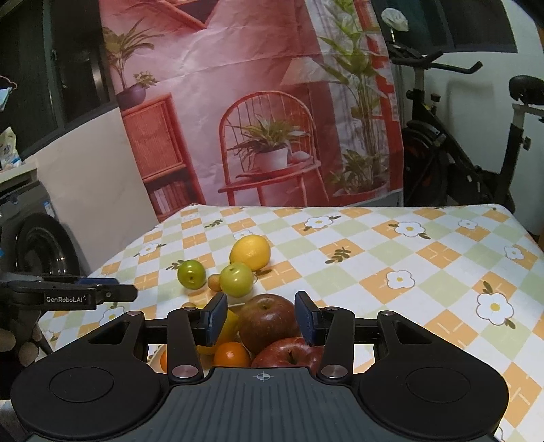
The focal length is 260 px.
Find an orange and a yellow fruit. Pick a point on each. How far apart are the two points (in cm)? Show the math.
Orange: pixel (229, 353), depth ≈ 21.8 cm
Yellow fruit: pixel (252, 249), depth ≈ 37.0 cm
Offset across the image ≈ 9.2 cm
Depth offset = 37.0 − 21.8 = 15.2 cm
Distance = √(offset across the image² + depth offset²) = √(9.2² + 15.2²) = 17.8 cm
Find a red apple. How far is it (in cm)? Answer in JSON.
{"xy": [267, 320], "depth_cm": 21.8}
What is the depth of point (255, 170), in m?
1.01
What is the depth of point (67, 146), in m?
0.98
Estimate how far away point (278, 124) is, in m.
0.95
